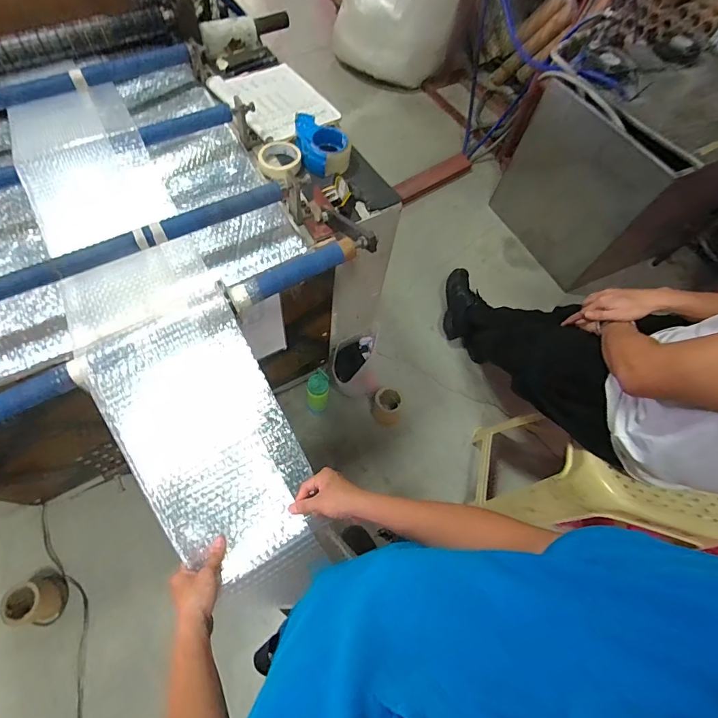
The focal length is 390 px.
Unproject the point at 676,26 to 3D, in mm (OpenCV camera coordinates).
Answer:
(1377, -1457, 1810)

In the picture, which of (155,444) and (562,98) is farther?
(562,98)

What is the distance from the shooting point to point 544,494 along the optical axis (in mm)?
939

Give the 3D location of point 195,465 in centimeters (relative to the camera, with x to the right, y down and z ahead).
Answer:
(-24.6, 15.8, 55.9)

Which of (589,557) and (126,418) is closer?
(589,557)

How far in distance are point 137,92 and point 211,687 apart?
48.64 inches

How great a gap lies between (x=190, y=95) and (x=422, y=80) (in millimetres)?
1852

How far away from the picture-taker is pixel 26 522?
3.690 ft

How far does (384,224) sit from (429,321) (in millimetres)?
794

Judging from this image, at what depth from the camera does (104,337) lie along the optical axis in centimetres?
54.3

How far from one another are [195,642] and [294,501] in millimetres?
203

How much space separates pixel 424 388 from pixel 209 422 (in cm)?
99.9

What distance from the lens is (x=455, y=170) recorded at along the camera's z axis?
2.30 metres

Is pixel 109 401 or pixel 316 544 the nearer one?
pixel 109 401

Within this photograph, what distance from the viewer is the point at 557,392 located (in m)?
0.86

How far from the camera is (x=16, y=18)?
0.90 m

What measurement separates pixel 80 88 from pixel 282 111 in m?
0.46

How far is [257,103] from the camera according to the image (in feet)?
3.10

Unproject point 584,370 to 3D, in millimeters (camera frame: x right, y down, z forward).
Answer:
(428, 22, 786)

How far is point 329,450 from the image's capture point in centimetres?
140.1

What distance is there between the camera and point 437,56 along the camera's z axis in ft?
7.20

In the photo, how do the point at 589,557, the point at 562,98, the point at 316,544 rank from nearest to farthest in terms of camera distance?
the point at 589,557
the point at 316,544
the point at 562,98

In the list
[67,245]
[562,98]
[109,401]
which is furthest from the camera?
[562,98]
